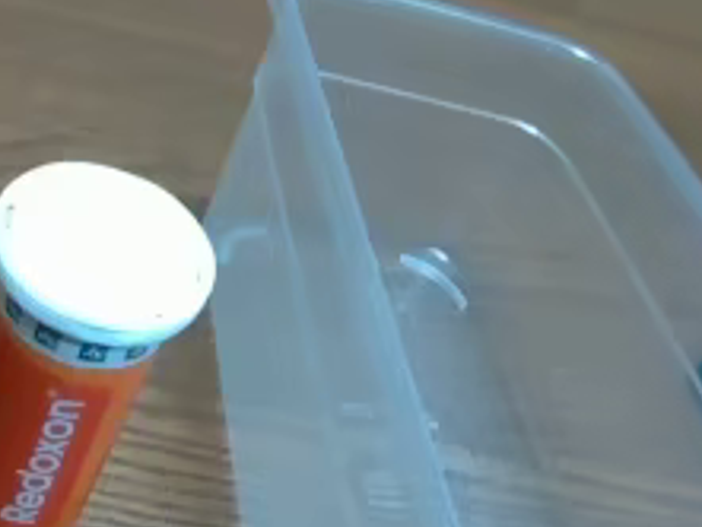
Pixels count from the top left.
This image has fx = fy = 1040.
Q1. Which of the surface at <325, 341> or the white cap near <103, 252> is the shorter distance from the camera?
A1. Between the white cap near <103, 252> and the surface at <325, 341>, the nearer to the camera turns out to be the white cap near <103, 252>.

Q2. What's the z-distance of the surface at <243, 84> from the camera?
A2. From the viewpoint of this photo, the surface at <243, 84> is 46.7 cm away.

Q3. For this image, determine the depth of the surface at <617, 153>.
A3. From the look of it, the surface at <617, 153> is 36.5 cm from the camera.

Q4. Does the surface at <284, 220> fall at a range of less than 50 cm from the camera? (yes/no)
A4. yes

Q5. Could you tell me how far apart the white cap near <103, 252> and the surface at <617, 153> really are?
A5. The straight-line distance between the white cap near <103, 252> and the surface at <617, 153> is 25.4 cm.

